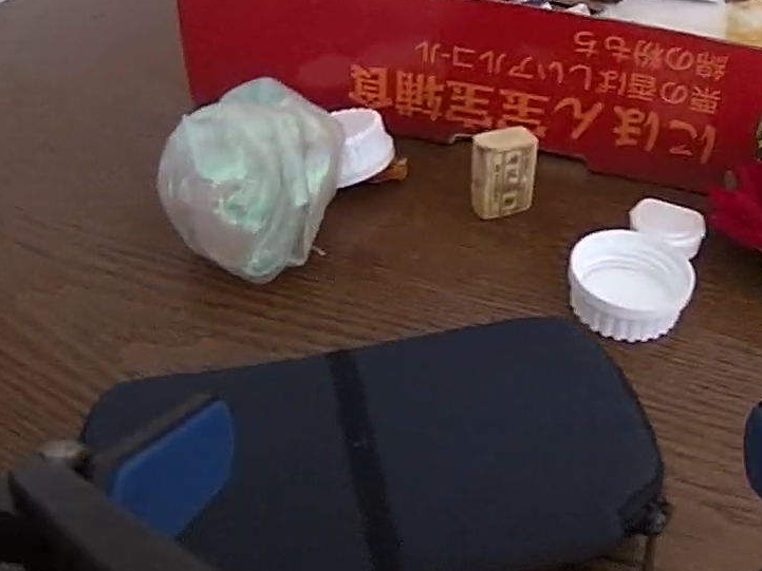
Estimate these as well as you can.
(1) If the gripper traveled in a straight line from the camera to each object, which trip would be shorter, the dark blue pouch or the large white cap at 631,285?
Solution: the dark blue pouch
(2) Which way could the dark blue pouch slide in the image and risk hitting the white jar, right or left?
Solution: right
(3) Suppose someone at the camera is told the dark blue pouch is leftward of the large white cap at 631,285. Were they told the truth?
Solution: yes
(4) Assuming identical actual sizes, which would cover more pixels: the dark blue pouch or the small tan block at 504,174?
Solution: the dark blue pouch
(5) If this picture were rotated 90 degrees counterclockwise, which of the white jar or the dark blue pouch would be further left?
Solution: the white jar
(6) I want a half-size crop that excludes the part of the red cardboard box at 594,100. Which half do I discard, right or left?
Solution: right
